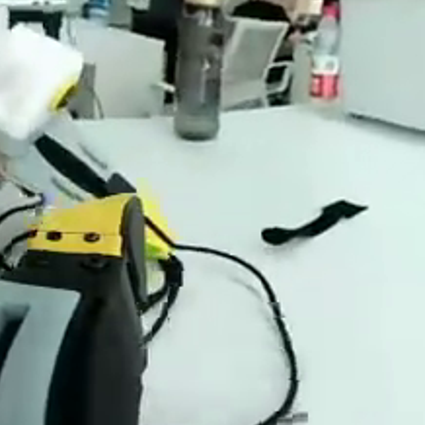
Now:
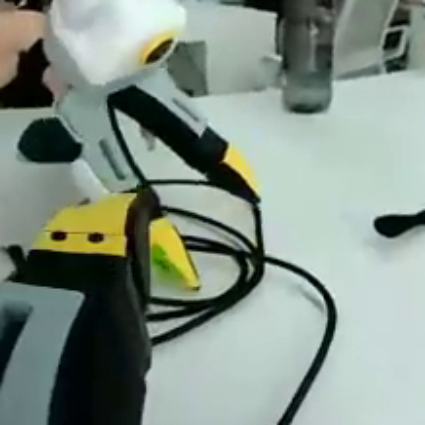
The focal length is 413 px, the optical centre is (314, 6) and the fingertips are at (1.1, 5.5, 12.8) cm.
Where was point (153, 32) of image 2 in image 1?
[59, 85]
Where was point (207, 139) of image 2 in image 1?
[115, 183]
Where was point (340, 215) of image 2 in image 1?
[232, 227]
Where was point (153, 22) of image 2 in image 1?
[59, 76]
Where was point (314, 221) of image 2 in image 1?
[210, 229]
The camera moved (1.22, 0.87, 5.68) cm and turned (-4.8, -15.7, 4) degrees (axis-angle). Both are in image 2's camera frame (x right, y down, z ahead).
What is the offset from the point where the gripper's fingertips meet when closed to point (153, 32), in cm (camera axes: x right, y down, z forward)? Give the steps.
In image 1: (59, 85)
Lens distortion: too large to triangulate
Depth ~ 22.3 cm
Right of the camera ~ -9.2 cm
Down from the camera ~ 1.5 cm
From the fingertips = (right, down, depth) - fingertips = (-9.2, 1.5, 22.3) - (1.1, 5.5, 12.8) = (-10.3, -4.0, 9.5) cm
If I closed now, would that point be between the fingertips? no
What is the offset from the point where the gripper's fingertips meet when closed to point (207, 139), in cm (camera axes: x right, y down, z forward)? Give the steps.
In image 1: (115, 183)
Lens distortion: too large to triangulate
Depth ~ 27.3 cm
Right of the camera ~ -7.5 cm
Down from the camera ~ 9.3 cm
From the fingertips = (right, down, depth) - fingertips = (-7.5, 9.3, 27.3) - (1.1, 5.5, 12.8) = (-8.6, 3.8, 14.5) cm
If I closed now, would that point be between the fingertips? no
